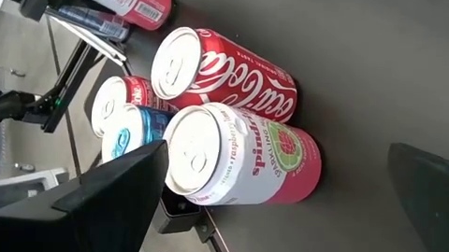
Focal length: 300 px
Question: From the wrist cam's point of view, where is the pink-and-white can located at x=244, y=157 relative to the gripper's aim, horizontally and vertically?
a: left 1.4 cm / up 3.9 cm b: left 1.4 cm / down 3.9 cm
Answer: b

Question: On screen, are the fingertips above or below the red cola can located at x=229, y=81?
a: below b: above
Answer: a

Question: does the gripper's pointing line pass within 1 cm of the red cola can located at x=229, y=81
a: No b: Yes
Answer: a

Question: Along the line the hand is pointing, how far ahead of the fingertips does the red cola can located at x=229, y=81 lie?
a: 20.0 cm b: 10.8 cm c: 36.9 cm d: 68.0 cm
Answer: b

